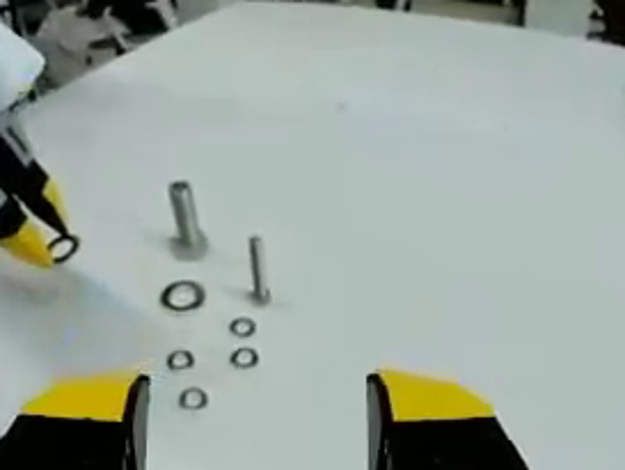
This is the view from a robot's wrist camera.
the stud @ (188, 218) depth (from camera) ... 39.2 cm.
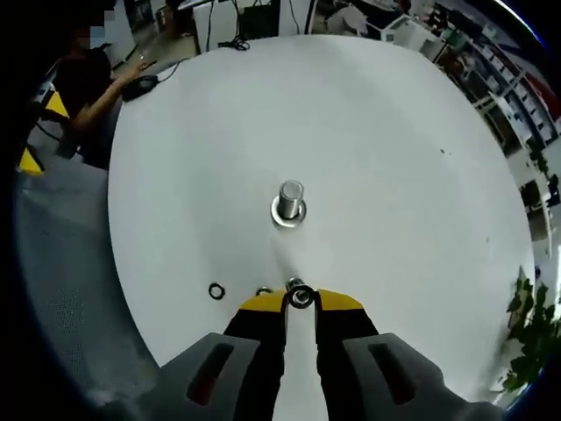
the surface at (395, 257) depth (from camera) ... 19.9 cm.
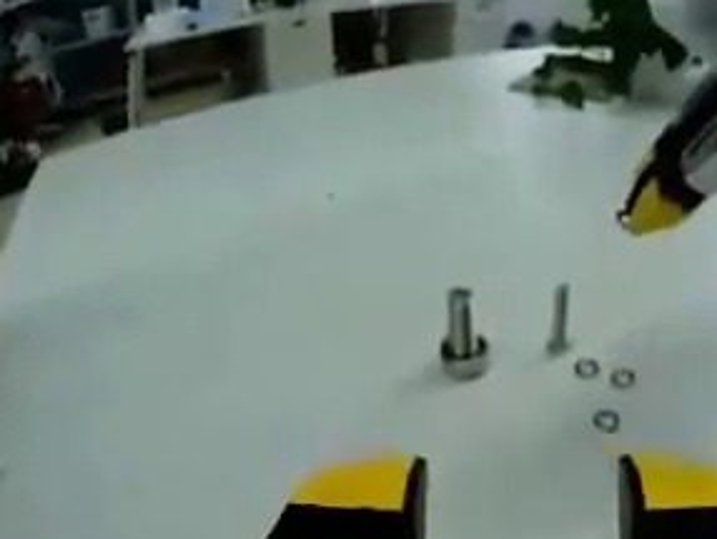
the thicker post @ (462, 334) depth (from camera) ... 36.6 cm.
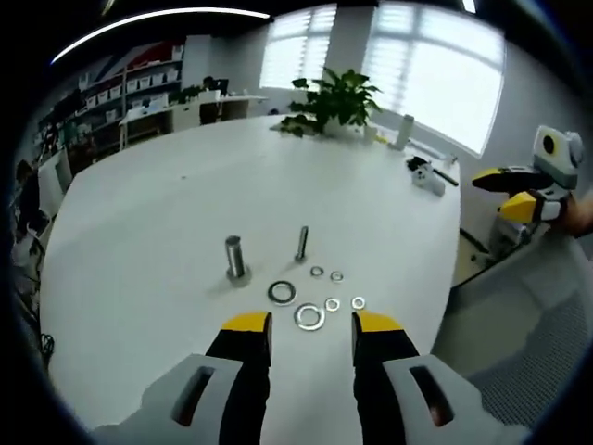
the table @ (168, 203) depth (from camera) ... 32.2 cm.
